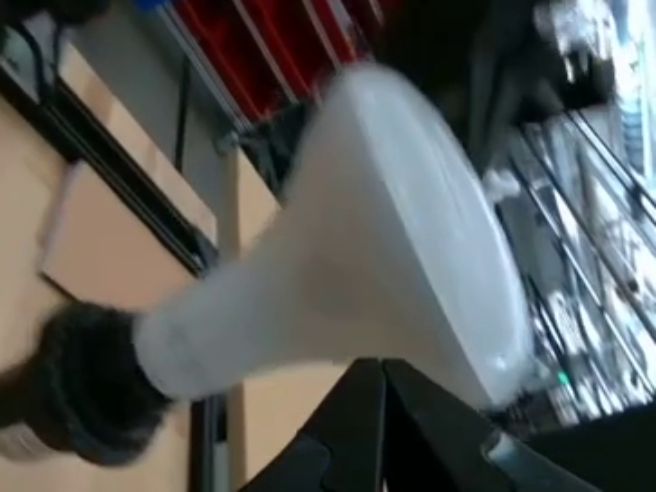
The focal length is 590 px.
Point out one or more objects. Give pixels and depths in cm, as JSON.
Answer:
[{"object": "globe", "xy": [373, 205], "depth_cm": 13.6}]

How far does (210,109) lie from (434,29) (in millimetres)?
3285

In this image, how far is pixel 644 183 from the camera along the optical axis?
176.51 inches

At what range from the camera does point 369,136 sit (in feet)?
0.443

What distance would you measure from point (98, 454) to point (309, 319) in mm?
76

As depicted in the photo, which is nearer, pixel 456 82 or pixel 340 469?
pixel 340 469

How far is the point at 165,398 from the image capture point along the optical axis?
0.564ft

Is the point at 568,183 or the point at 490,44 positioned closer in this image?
the point at 490,44

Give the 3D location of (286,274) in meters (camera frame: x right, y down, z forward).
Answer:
(-0.011, 0.008, 0.154)

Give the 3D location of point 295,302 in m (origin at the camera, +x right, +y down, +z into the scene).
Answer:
(-0.009, 0.015, 0.155)

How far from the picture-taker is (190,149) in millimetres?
2873

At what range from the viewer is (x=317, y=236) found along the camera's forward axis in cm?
14.7

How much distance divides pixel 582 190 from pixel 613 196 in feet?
0.783

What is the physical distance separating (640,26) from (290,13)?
8.505 ft

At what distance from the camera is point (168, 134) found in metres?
2.698

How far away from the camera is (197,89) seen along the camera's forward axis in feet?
10.874

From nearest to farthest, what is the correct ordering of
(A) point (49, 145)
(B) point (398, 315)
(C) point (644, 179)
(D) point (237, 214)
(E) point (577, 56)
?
(B) point (398, 315) → (E) point (577, 56) → (A) point (49, 145) → (D) point (237, 214) → (C) point (644, 179)

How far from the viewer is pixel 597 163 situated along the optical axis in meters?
4.717
